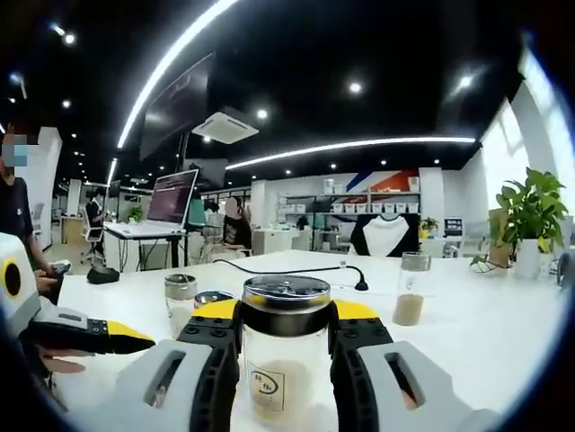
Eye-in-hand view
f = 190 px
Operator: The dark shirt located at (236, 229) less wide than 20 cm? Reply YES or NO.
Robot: NO.
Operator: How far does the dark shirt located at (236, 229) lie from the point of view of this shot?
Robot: 230.2 cm.
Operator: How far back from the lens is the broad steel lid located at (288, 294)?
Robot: 9.5 cm.
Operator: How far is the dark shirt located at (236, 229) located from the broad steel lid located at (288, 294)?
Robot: 229.2 cm.
